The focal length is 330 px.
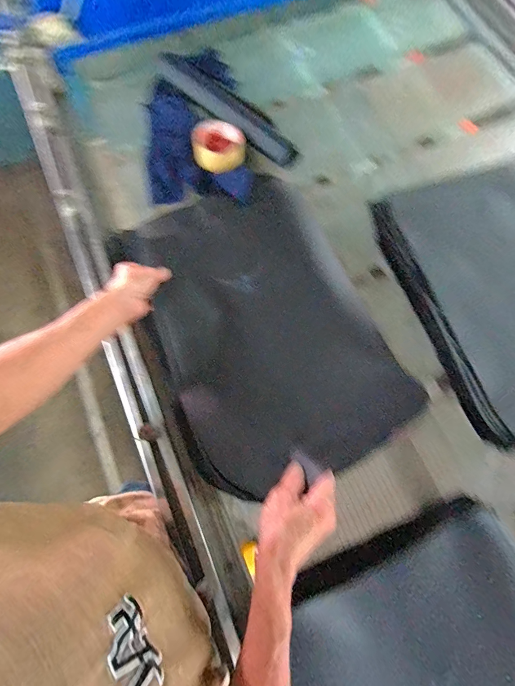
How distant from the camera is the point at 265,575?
1.046ft

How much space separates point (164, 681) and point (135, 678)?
0.102 ft

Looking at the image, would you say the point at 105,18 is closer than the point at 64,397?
Yes

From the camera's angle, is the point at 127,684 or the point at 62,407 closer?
the point at 127,684

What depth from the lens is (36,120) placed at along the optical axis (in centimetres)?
64.7

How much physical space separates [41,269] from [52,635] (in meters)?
1.71

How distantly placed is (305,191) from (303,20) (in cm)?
40.7

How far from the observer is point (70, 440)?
3.886 feet

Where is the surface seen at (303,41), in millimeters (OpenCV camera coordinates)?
(99, -654, 722)

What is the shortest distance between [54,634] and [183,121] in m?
0.76

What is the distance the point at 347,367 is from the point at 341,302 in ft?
0.38

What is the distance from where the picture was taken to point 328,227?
24.67 inches

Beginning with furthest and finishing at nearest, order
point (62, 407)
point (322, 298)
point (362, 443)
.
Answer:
1. point (62, 407)
2. point (322, 298)
3. point (362, 443)

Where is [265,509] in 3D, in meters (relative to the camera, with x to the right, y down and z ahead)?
(0.008, 0.178, 0.357)

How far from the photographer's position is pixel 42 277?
1.55 metres

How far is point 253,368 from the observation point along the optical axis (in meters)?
0.56

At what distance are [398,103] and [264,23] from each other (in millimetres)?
329

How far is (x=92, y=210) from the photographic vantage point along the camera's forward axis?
0.60 metres

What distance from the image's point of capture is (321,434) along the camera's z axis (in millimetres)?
518

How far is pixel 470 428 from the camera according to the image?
515mm

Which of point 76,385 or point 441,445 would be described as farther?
point 76,385

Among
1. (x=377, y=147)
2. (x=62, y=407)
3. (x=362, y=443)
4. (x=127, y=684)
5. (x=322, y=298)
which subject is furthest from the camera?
(x=62, y=407)

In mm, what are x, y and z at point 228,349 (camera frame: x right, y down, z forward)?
(-50, 11, 563)
